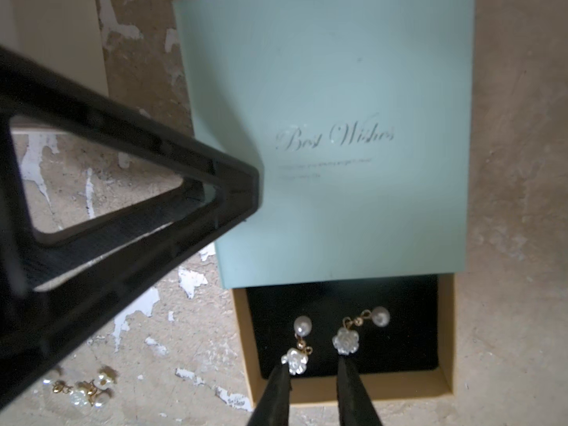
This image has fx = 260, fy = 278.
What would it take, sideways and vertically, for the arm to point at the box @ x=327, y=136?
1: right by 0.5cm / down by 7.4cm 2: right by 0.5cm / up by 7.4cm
2

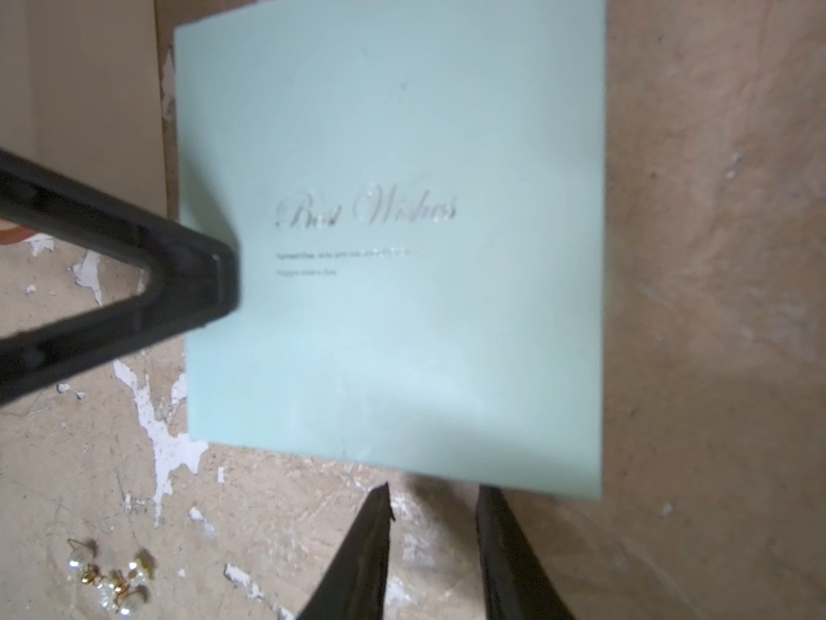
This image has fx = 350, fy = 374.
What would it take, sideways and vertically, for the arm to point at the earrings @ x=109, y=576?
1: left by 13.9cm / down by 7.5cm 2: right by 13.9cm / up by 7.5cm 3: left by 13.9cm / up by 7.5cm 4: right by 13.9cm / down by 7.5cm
1

